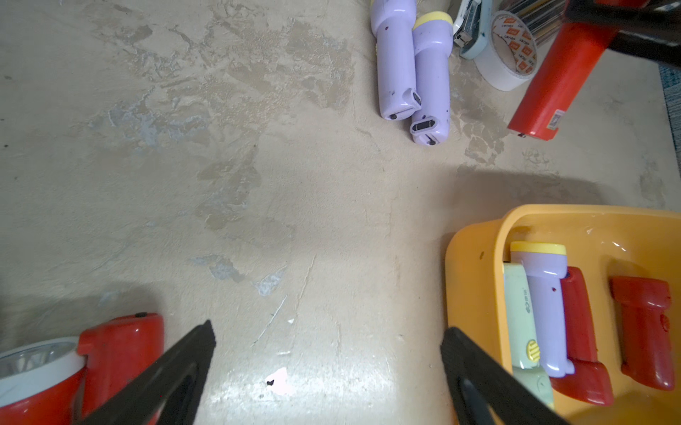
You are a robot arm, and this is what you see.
Find which of the spot at (x=502, y=396) and the spot at (x=427, y=132) lies farther from the camera.
=> The spot at (x=427, y=132)
Which is the more distant of the spot at (x=438, y=381) and the spot at (x=235, y=347)?
=> The spot at (x=438, y=381)
depth of the spot at (x=429, y=253)
No need to be exact. Don't use digits.
=> Two hundred forty-six millimetres
Judge whether the spot at (x=426, y=200) lies more than 100 millimetres away from the camera.
=> Yes
